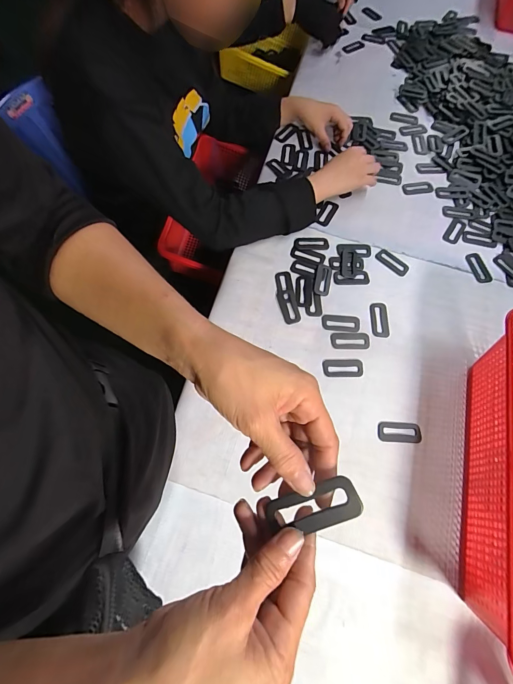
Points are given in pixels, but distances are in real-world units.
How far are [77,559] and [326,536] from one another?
0.283 metres

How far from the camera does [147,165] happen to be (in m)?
0.474

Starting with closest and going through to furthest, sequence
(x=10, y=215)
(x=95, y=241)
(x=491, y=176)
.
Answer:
(x=10, y=215)
(x=95, y=241)
(x=491, y=176)

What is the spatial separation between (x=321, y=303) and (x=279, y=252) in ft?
0.405

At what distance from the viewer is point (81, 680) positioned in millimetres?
165

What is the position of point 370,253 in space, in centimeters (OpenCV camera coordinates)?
(20.2, -15.7, 58.7)

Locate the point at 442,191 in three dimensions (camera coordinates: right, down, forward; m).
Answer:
(0.369, -0.298, 0.654)

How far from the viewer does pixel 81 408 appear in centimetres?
25.3

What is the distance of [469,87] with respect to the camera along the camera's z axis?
0.751 m

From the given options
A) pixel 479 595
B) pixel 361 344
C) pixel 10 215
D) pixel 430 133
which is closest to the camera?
pixel 10 215

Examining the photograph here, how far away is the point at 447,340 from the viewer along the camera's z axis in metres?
0.526

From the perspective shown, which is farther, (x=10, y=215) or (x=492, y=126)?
(x=492, y=126)

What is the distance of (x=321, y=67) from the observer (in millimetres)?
810

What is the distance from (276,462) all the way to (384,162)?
2.288 ft

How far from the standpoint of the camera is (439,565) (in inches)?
16.08

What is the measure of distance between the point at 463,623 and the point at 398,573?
0.085 metres

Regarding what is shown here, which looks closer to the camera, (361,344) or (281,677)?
(281,677)

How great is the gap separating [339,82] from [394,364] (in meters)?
0.710

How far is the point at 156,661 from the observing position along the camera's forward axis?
15.8 cm

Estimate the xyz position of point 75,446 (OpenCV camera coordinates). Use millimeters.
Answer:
(-134, 77, 244)

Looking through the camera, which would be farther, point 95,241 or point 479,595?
point 479,595

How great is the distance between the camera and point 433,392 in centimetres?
49.4

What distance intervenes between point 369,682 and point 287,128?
90.3 centimetres
